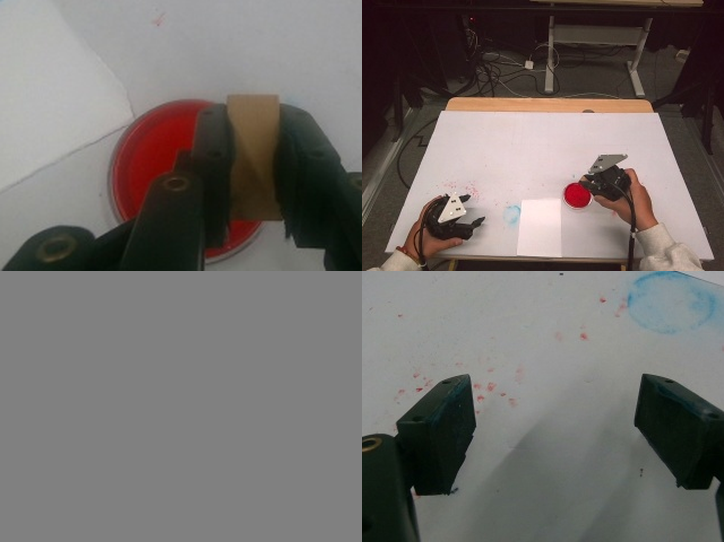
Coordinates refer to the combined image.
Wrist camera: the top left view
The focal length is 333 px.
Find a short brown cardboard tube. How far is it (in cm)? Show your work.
Position in the image: (252, 152)
Endpoints: (253, 94), (255, 219)
Size in pixels = √((255 - 253)² + (219 - 94)²) = 125 px
Actual size ≈ 3.6 cm
Distance from the camera = focal length × actual size / size in pixels = 333 × 3.6 / 125 = 9.6 cm
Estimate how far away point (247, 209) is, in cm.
9.7
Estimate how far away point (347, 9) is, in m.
0.231
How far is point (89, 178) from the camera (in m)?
0.164
